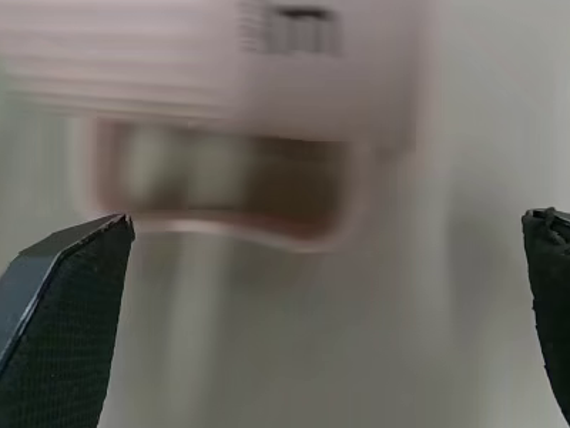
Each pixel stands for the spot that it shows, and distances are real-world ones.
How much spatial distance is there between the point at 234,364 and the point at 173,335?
0.016 m

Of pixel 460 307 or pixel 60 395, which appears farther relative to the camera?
pixel 460 307

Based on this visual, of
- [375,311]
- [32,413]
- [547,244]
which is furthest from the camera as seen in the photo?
[375,311]

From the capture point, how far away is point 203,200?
0.142 m

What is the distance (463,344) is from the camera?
11.7 cm

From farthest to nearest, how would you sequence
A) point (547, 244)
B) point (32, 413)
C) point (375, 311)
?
point (375, 311) > point (547, 244) > point (32, 413)

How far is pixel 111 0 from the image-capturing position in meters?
0.098

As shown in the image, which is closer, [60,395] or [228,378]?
[60,395]

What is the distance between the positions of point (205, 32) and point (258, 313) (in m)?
0.064

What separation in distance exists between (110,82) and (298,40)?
3.8 centimetres

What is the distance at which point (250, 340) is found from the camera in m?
0.128

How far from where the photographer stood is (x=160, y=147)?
0.479 feet

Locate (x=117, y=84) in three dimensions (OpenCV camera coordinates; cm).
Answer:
(-3.3, -2.5, 10.8)

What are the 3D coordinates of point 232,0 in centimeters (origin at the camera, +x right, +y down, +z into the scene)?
(-0.9, -3.6, 9.4)

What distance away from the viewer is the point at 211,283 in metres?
0.133

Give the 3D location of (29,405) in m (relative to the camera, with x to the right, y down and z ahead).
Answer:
(-0.029, 0.022, 0.064)

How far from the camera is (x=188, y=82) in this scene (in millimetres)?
104

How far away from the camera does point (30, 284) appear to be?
2.74 inches

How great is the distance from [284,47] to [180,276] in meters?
0.063

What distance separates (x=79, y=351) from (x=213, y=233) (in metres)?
0.062

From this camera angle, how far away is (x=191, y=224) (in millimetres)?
138

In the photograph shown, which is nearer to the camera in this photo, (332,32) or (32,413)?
(32,413)

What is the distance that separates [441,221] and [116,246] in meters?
0.071
